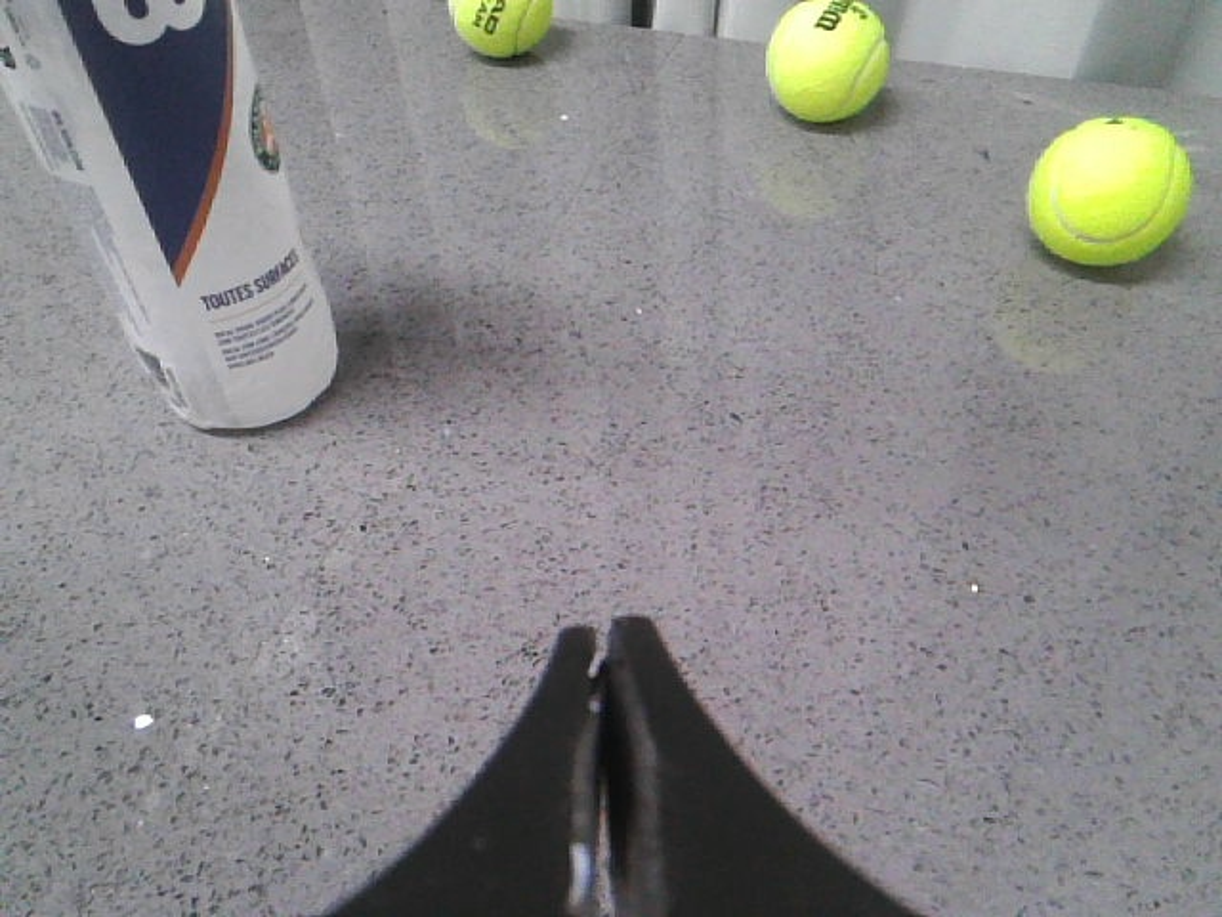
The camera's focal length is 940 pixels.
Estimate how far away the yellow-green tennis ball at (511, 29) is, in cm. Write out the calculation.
True size ~ 5.8 cm
Endpoints: (457, 29), (548, 29)
Size in the image = 548 - 457 = 91 px
Depth = focal length * true size / size in the image = 940 * 5.8 / 91 = 59.9 cm
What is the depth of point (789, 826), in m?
0.07
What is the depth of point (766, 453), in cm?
36.7
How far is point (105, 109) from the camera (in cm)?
27.3
